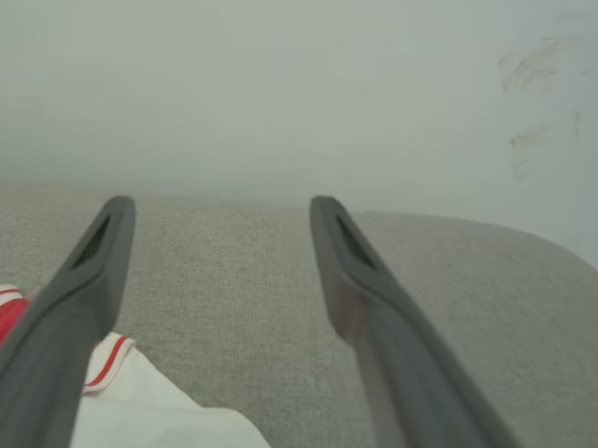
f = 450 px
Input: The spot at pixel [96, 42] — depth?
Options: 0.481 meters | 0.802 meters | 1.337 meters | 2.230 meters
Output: 0.481 meters
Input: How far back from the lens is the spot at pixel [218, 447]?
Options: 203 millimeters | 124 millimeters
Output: 203 millimeters
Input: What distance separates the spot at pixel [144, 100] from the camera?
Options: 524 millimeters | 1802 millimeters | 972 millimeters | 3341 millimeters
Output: 524 millimeters
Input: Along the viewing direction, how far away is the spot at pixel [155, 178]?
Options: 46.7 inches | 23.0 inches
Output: 23.0 inches
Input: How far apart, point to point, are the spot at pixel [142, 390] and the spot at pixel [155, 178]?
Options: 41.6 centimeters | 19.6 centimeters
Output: 41.6 centimeters
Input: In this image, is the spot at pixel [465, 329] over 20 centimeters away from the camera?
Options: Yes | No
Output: Yes
